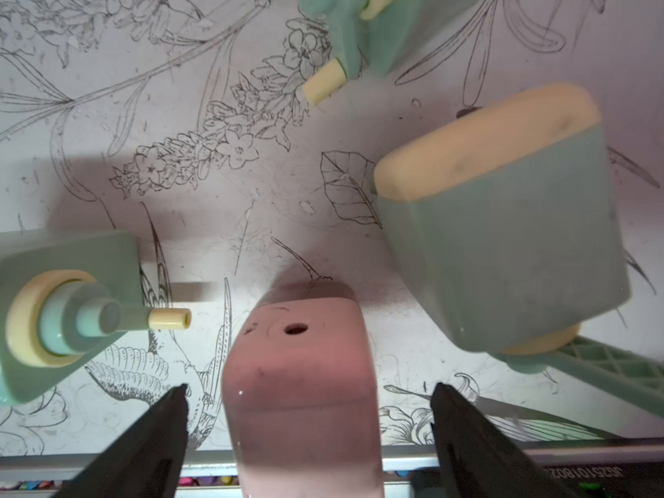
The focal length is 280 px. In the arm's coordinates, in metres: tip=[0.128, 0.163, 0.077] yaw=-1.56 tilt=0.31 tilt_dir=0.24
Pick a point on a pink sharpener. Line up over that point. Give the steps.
Pink sharpener: at (298, 374)
Going straight down, the gripper lands at: (311, 404)
Gap right in the image ≈ -0.005 m
Gap up in the image ≈ 0.012 m
Image right, in the arm's axes = (cos(yaw), sin(yaw)) = (cos(-1.56), sin(-1.56)) = (0.011, -1.000)
Image up, in the arm's axes = (-sin(yaw), cos(yaw)) = (1.000, 0.011)
Move = gap right × image right + gap up × image up = -0.005 × (0.011, -1.000) + 0.012 × (1.000, 0.011) = (0.012, 0.005) m
Goal = tip + move = (0.128, 0.163) + (0.012, 0.005) = (0.140, 0.168) m
Length of the move = √(0.012² + 0.005²) = 0.013 m
Lined up before moving (within 0.02 m)? 0.013 < 0.02, so yes
